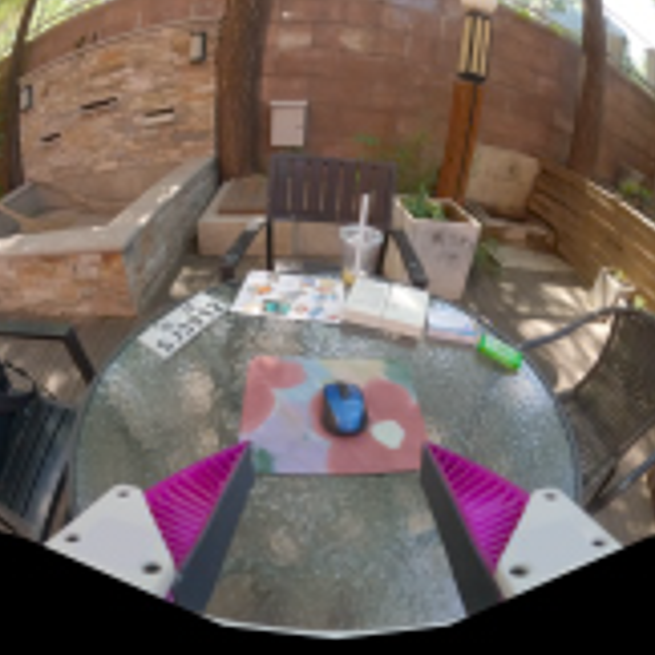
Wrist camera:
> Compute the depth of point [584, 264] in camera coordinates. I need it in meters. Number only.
2.53
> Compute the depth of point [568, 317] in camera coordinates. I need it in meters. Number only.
2.08
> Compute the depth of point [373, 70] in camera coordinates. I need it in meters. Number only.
2.63
